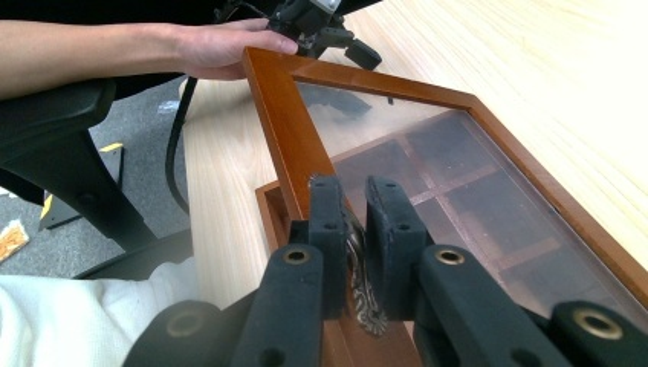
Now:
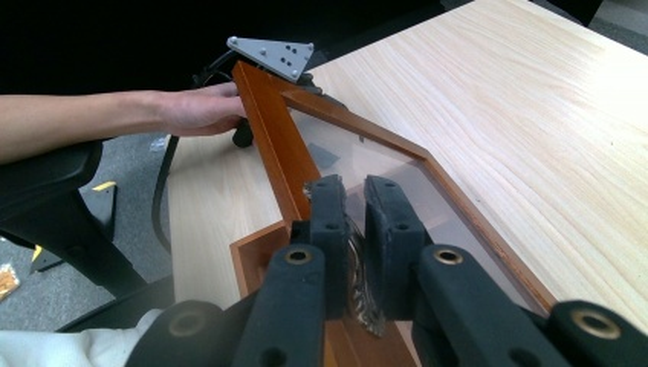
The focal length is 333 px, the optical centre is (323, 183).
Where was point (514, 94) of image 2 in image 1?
[566, 45]
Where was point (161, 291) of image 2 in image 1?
[176, 244]
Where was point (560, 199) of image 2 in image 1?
[619, 157]
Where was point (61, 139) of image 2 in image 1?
[72, 73]
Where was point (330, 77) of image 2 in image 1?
[360, 26]
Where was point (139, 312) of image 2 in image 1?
[152, 265]
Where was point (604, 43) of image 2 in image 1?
out of view
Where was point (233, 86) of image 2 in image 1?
[258, 23]
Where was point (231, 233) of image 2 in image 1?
[252, 182]
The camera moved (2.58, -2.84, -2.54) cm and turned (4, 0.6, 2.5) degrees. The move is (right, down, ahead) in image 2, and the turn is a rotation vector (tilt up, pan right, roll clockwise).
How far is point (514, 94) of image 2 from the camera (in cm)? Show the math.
Same point in image 1: (566, 45)
Lens distortion: small
Corrected for the turn = (566, 45) rotated by (-4, -0.6, -2.5) degrees = (549, 62)
Parallax in x = 549 - 514 = 35 px
Pixels from centre = 549 - 323 = 226 px
Depth = (focal length * move right - pixels from centre * move ahead) / parallax = (333 * 2.58 - 226 * (-2.54)) / 35 = (859.14 - (-574.04)) / 35 = 1433.18 / 35 = 40.9 cm
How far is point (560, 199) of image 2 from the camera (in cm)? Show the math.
Same point in image 1: (619, 157)
Lens distortion: small
Corrected for the turn = (619, 157) rotated by (-4, -0.6, -2.5) degrees = (611, 168)
Parallax in x = 611 - 560 = 51 px
Pixels from centre = 611 - 323 = 288 px
Depth = (focal length * move right - pixels from centre * move ahead) / parallax = (333 * 2.58 - 288 * (-2.54)) / 51 = (859.14 - (-731.52)) / 51 = 1590.66 / 51 = 31.2 cm
